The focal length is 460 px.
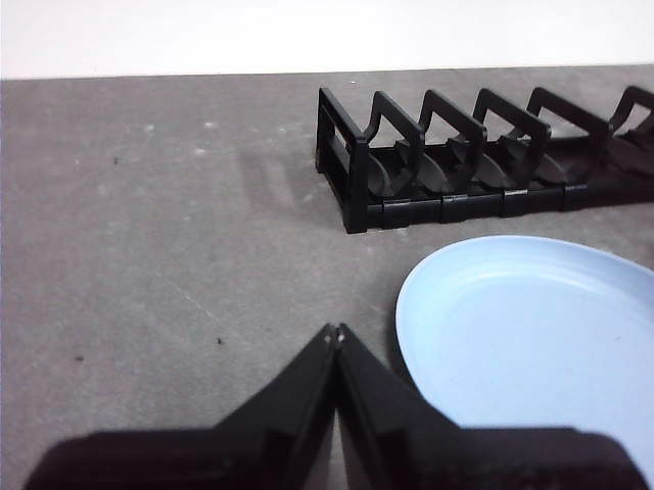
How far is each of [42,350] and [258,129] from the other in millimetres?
338

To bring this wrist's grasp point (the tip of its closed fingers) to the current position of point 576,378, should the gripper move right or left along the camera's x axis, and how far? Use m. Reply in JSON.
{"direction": "right", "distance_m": 0.133}

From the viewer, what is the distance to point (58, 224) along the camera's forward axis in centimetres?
34.6

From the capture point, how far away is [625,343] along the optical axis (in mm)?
280

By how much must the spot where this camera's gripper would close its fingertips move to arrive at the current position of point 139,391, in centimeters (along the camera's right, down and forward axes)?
(-9.8, 4.7, 10.2)

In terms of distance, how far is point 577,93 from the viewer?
710mm

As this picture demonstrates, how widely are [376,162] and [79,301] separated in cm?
25.3

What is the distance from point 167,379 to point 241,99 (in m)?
0.440

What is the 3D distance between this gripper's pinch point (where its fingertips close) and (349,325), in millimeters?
153

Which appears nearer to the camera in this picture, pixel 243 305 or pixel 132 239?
pixel 243 305

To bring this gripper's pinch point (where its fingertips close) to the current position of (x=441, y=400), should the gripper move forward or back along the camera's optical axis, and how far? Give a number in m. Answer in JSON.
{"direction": "forward", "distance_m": 0.105}

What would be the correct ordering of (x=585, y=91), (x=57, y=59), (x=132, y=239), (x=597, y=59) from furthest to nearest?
(x=597, y=59) → (x=585, y=91) → (x=57, y=59) → (x=132, y=239)

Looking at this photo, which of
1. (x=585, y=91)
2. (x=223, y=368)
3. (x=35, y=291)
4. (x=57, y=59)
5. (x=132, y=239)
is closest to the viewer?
(x=223, y=368)

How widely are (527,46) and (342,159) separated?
0.604 metres

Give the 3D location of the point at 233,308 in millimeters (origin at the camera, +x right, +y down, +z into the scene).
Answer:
(-63, 39, 287)

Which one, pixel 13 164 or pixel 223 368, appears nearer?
pixel 223 368

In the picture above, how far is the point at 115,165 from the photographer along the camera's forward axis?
16.82 inches

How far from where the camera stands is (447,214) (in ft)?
1.255

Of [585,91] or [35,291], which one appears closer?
[35,291]

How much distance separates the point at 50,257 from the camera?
1.031 ft

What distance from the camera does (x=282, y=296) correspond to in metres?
0.300

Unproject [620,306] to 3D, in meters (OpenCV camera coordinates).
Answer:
(0.185, 0.040, 0.302)

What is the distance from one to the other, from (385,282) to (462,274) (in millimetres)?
51

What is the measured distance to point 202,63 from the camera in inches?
26.29

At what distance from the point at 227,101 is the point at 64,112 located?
181 mm

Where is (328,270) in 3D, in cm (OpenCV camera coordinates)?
(-0.4, 1.7, 32.5)

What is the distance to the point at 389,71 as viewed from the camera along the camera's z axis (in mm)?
746
